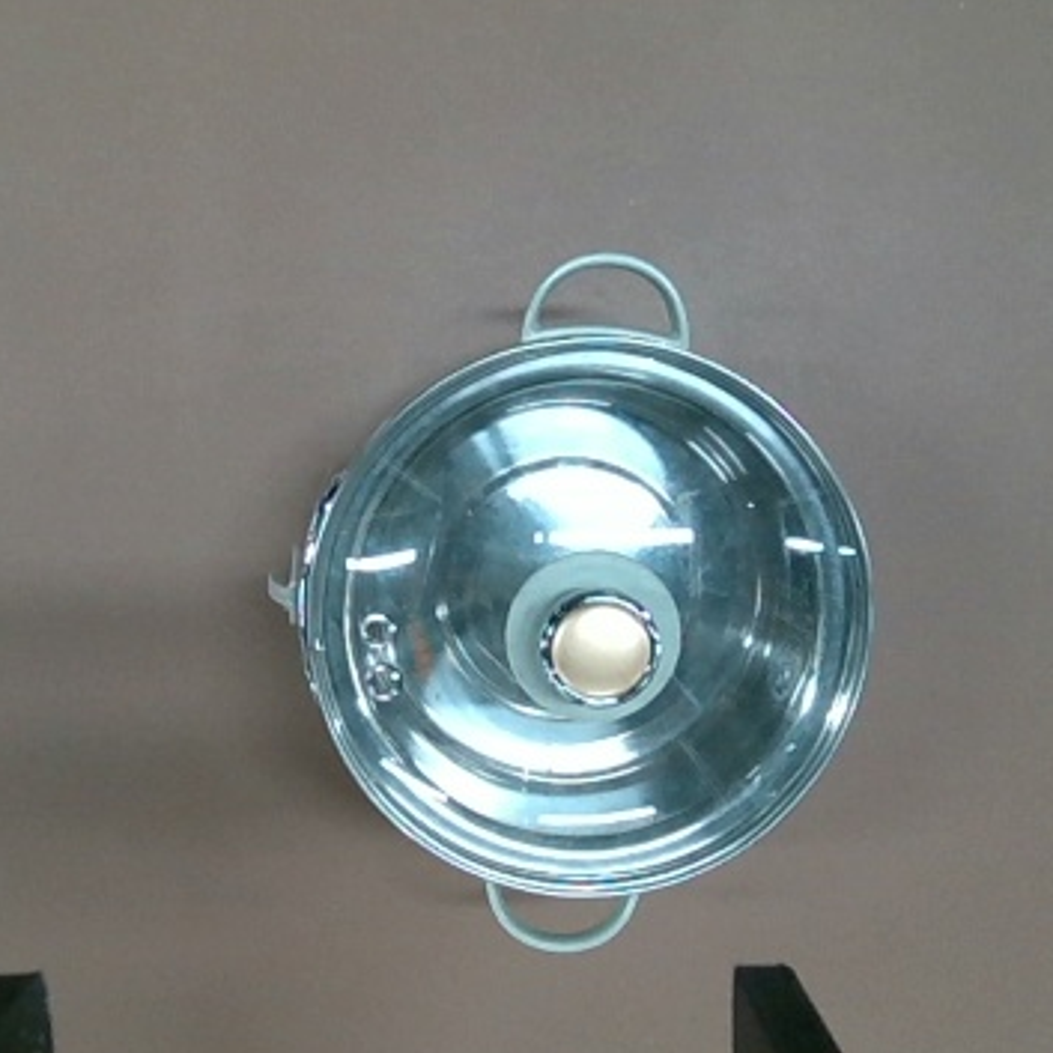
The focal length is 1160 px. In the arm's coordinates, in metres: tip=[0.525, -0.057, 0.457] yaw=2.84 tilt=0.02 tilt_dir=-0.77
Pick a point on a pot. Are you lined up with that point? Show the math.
Pot: at (589, 618)
Where the gripper would land: (456, 600)
Offset right in the image ≈ 0.053 m
Offset up in the image ≈ 0.010 m
Image right, in the arm's axes = (cos(yaw), sin(yaw)) = (cos(2.84), sin(2.84)) = (-0.955, 0.297)
Image up, in the arm's axes = (-sin(yaw), cos(yaw)) = (-0.297, -0.955)
Move = offset right × image right + offset up × image up = 0.053 × (-0.955, 0.297) + 0.010 × (-0.297, -0.955) = (-0.054, 0.006) m
Goal = tip + move = (0.525, -0.057) + (-0.054, 0.006) = (0.471, -0.051) m
Length of the move = √((-0.054)² + 0.006²) = 0.054 m
Lined up (within 0.02 m)? 0.054 ≥ 0.02, so no
